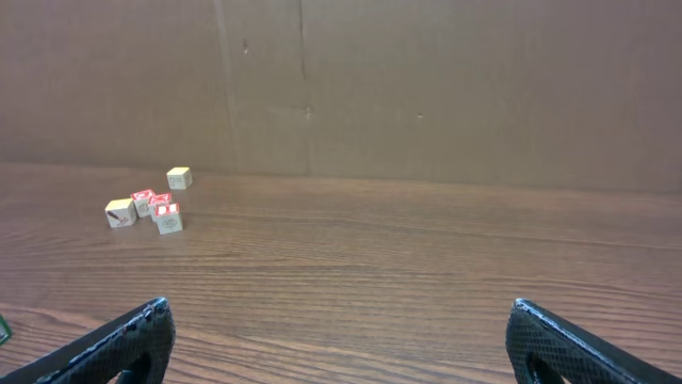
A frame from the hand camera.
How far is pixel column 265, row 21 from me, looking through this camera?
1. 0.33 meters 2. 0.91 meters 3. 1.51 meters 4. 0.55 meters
4
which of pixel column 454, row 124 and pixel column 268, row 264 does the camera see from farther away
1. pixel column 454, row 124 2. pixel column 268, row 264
1
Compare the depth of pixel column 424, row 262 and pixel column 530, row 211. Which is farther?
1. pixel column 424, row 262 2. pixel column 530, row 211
2
